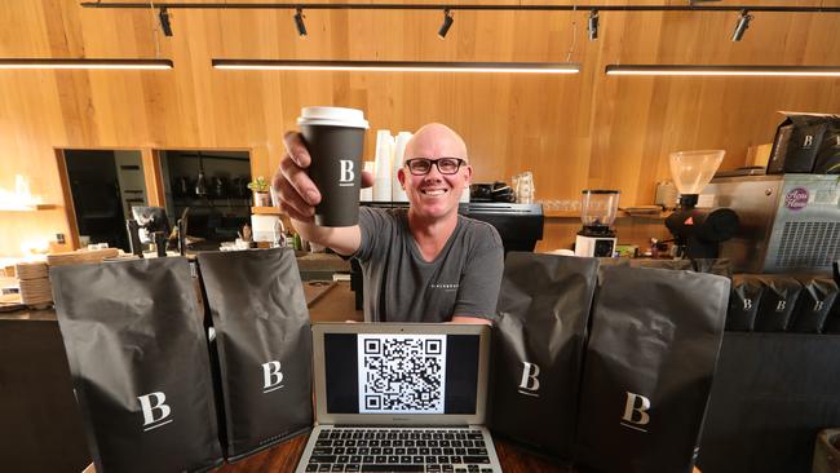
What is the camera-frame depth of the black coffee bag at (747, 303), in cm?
152.8
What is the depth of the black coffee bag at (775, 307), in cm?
152.9
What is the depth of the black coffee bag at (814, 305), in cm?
153.3
